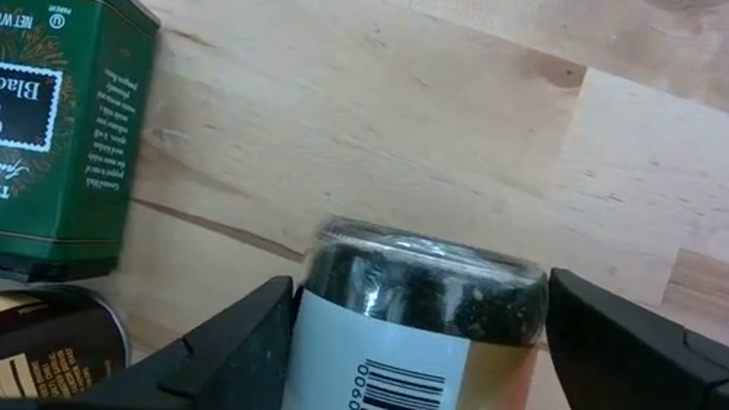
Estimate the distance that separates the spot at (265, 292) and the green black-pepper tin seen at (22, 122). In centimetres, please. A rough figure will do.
about 8 centimetres

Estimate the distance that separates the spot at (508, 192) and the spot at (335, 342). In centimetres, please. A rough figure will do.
about 8 centimetres

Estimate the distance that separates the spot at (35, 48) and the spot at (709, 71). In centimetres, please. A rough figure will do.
about 19 centimetres

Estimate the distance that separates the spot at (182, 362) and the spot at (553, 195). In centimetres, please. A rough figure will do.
about 11 centimetres

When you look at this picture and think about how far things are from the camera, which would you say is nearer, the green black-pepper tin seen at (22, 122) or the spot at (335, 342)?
the spot at (335, 342)

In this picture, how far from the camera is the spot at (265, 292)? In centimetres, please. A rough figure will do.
about 10 centimetres

